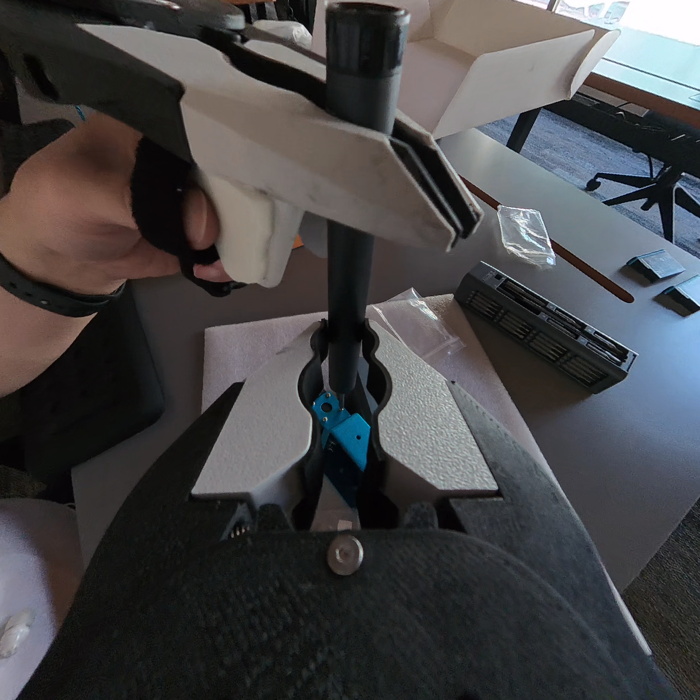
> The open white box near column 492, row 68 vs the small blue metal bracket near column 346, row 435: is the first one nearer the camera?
No.
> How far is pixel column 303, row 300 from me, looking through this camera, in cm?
Pixel column 303, row 300 sits about 33.5 cm away.
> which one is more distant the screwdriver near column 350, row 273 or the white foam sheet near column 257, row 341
Farther: the white foam sheet
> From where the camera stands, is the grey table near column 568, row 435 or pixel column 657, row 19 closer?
I'd say the grey table near column 568, row 435.
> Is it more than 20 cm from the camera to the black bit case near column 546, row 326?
Yes.
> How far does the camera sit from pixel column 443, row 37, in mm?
It's about 576 mm away.
